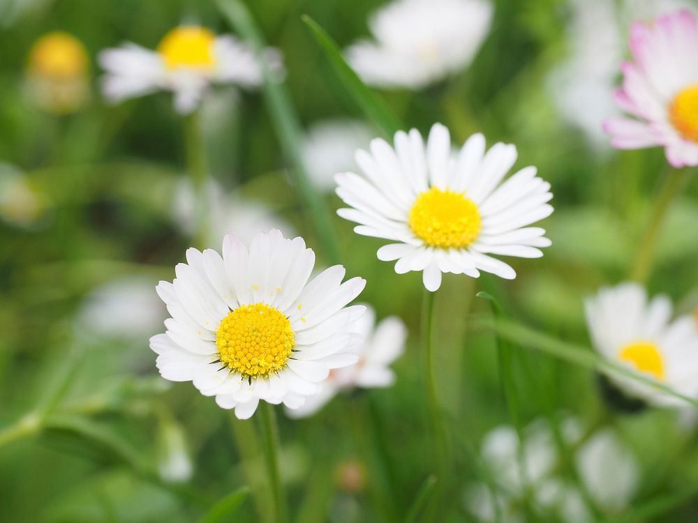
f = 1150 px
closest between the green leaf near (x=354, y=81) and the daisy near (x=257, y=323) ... daisy
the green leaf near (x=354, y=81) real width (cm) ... 0.2
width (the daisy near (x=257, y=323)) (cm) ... 2.2
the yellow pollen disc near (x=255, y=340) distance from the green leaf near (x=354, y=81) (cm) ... 4.0
